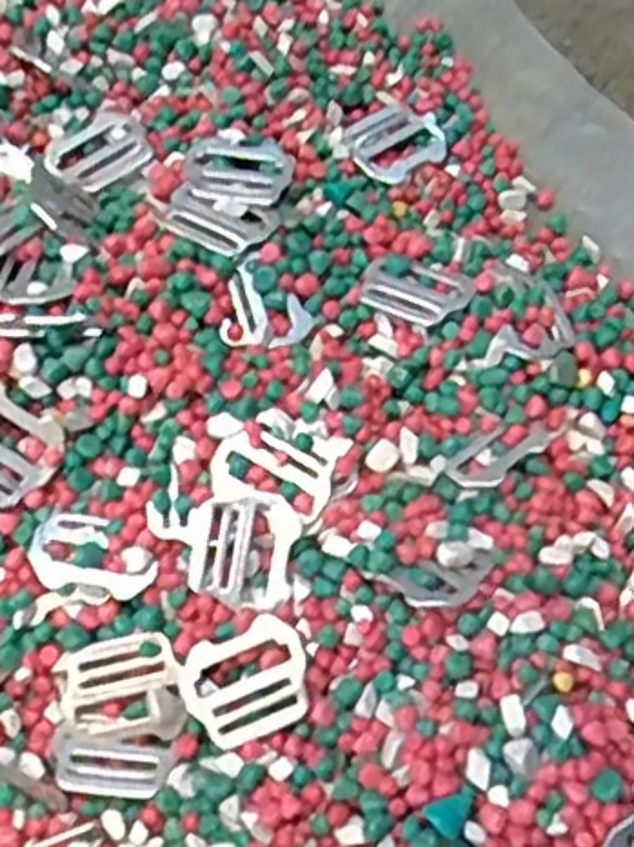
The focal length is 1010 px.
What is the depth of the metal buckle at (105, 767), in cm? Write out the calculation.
Opposite edges: (51, 750), (169, 773)
True size ≈ 5.4 cm
Apparent size = √((169 − 51)² + (773 − 750)²) = 120 px
Distance = focal length × true size / apparent size = 1010 × 5.4 / 120 = 45.5 cm
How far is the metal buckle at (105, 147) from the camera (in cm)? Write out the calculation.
Opposite edges: (51, 173), (138, 120)
True size ≈ 5.7 cm
Apparent size = √((138 − 51)² + (173 − 120)²) = 102 px
Distance = focal length × true size / apparent size = 1010 × 5.7 / 102 = 56.4 cm
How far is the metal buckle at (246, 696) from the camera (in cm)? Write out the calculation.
Opposite edges: (185, 708), (306, 653)
True size ≈ 5.9 cm
Apparent size = √((306 − 185)² + (708 − 653)²) = 133 px
Distance = focal length × true size / apparent size = 1010 × 5.9 / 133 = 44.8 cm
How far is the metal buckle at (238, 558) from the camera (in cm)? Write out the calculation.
Opposite edges: (256, 492), (256, 610)
True size ≈ 5.5 cm
Apparent size = 610 − 492 = 118 px
Distance = focal length × true size / apparent size = 1010 × 5.5 / 118 = 47.1 cm
